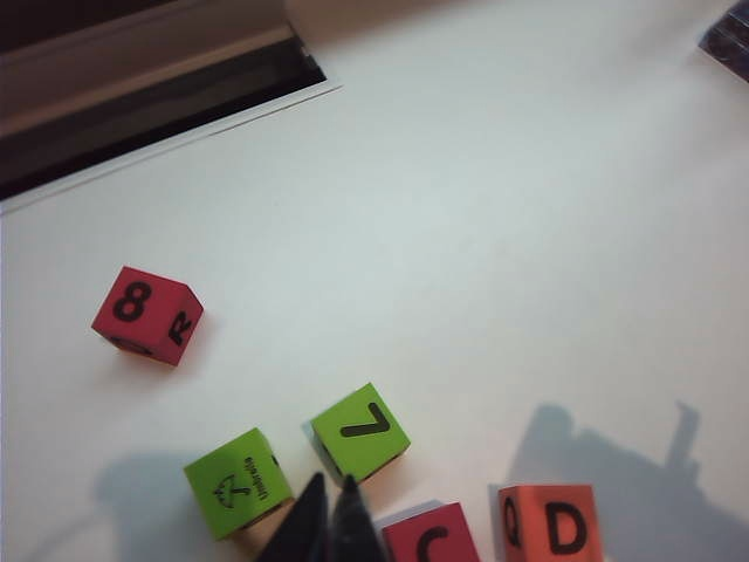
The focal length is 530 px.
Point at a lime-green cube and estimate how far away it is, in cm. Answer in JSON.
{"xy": [238, 482], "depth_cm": 34.3}
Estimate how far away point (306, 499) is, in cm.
8.7
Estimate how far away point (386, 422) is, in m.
0.36
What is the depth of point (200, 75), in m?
0.54
